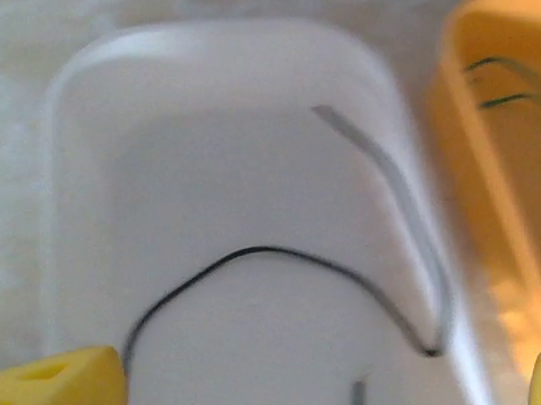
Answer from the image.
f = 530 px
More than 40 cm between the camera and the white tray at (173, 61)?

No.

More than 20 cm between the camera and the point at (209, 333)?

Yes.

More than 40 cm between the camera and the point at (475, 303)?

No.

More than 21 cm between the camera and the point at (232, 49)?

Yes.

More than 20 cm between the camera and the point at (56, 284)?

Yes.

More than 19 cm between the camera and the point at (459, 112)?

Yes.

